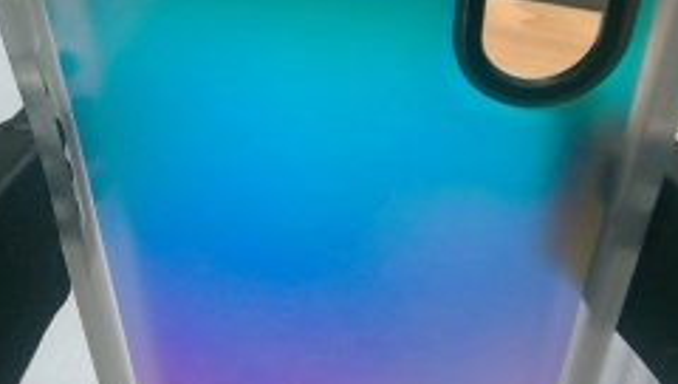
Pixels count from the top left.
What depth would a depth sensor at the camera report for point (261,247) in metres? 0.079 metres
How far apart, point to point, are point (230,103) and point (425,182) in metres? 0.025 metres
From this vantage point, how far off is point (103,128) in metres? 0.070 metres
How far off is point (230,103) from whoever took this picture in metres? 0.069 metres
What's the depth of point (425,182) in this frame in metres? 0.074 metres
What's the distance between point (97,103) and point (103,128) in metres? 0.003 metres
